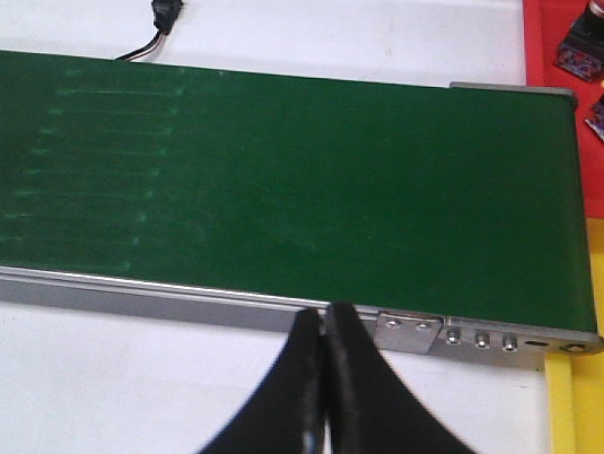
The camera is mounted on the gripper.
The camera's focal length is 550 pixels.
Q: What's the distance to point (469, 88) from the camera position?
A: That's 0.346 meters.
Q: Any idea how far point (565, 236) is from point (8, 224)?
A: The distance is about 0.309 meters.
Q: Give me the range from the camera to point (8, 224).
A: The camera is 0.323 meters from point (8, 224).
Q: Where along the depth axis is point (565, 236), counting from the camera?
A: I'd estimate 0.301 meters.
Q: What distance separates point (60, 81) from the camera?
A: It's 0.364 meters away.
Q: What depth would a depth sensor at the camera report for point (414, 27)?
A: That's 0.462 meters.
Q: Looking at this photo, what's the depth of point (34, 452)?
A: 0.337 meters, roughly.
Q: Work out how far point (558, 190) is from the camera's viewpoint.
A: About 0.313 meters.
